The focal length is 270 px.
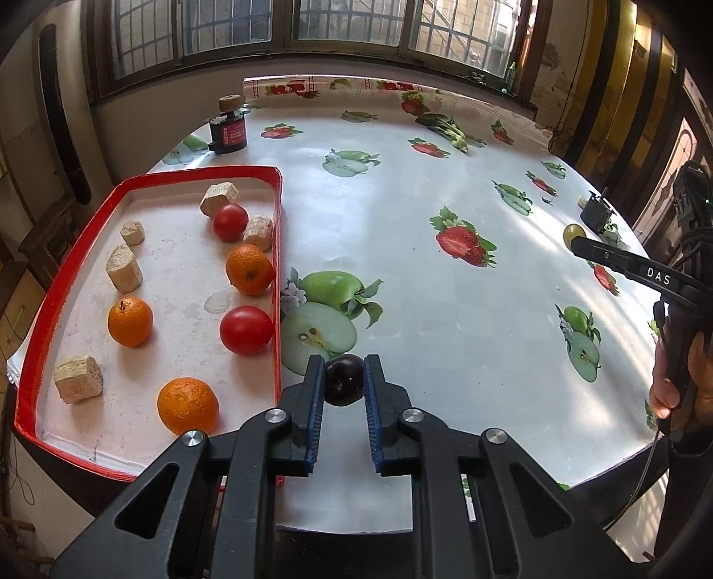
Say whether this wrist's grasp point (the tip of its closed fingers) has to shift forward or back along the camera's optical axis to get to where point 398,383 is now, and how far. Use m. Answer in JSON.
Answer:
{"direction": "forward", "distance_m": 0.044}

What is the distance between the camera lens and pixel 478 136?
558 millimetres

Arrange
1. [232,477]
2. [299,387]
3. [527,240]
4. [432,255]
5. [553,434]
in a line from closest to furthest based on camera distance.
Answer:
[232,477], [299,387], [553,434], [432,255], [527,240]

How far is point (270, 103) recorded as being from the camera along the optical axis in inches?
20.15

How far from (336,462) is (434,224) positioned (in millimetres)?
251

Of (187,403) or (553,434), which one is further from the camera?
(553,434)

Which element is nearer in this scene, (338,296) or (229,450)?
(229,450)

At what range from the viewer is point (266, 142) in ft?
1.309

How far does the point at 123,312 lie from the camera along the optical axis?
0.451ft

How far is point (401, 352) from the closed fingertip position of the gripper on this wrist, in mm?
71

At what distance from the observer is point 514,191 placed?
38.0 centimetres

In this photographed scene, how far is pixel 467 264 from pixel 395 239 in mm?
77

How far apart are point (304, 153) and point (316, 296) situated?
0.265 meters

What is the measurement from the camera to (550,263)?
0.271 meters

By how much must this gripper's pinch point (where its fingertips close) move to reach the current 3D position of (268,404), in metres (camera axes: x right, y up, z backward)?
(-0.044, -0.032, -0.021)

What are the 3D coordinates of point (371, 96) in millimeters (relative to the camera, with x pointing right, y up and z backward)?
(67, 461, -527)

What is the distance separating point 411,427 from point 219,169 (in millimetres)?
312

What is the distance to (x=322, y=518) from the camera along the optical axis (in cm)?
11.2

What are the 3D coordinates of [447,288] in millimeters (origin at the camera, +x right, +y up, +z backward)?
(92, 3, -229)

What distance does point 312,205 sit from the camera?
28.8cm

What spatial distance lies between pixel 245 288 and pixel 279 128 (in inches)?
16.06

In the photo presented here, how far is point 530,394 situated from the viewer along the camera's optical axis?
170 mm

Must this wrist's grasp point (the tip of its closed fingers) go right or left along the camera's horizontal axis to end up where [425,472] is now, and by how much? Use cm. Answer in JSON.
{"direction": "right", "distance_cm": 2.1}

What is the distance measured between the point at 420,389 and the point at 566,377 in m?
0.151

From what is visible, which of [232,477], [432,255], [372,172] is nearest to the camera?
[232,477]

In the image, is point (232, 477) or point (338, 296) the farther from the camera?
point (338, 296)

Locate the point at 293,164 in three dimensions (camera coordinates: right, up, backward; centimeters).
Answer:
(-6.8, 17.7, -34.8)
